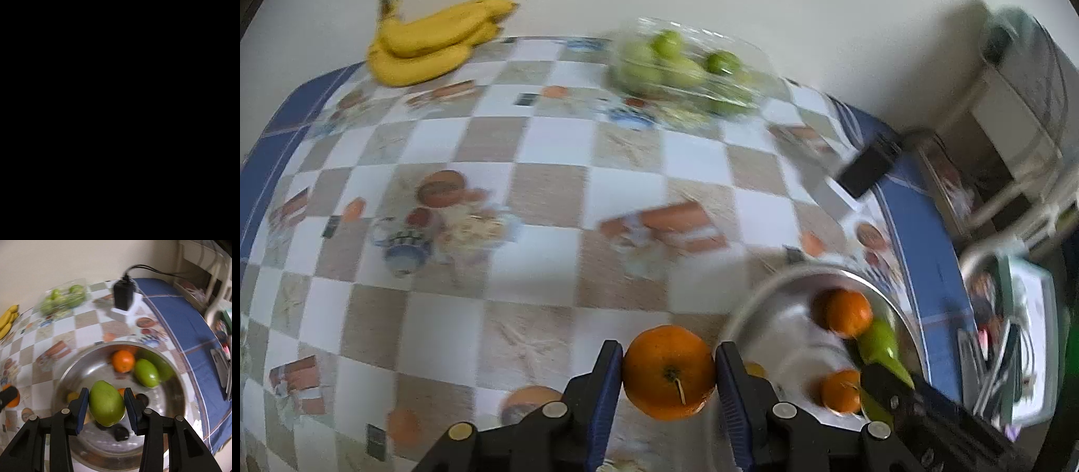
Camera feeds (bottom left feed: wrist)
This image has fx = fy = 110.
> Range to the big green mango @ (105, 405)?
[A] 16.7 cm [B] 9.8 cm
B
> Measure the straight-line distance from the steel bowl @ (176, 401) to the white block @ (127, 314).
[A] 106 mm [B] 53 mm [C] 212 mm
C
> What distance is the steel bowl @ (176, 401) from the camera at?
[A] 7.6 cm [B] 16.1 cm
B
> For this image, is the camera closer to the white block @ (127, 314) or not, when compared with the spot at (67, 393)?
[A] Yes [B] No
B
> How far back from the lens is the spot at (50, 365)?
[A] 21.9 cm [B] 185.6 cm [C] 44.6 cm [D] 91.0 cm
A
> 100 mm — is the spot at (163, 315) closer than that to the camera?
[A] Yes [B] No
B
